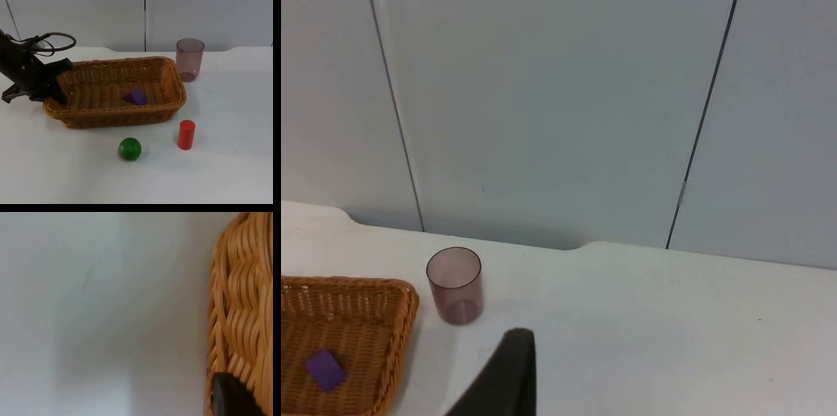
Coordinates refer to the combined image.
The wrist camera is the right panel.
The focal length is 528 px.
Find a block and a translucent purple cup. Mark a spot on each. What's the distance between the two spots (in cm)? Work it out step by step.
Block: pixel (324, 370), depth ≈ 63.3 cm
Translucent purple cup: pixel (455, 287), depth ≈ 63.9 cm
Offset in the image plane ≈ 18.1 cm
Depth offset = 63.9 - 63.3 = 0.6 cm
Straight-line distance = sqrt(offset in the image plane^2 + depth offset^2) = sqrt(18.1^2 + 0.6^2) = 18.1 cm
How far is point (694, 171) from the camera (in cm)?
72.1
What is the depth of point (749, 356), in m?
0.710
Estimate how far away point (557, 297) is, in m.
0.763
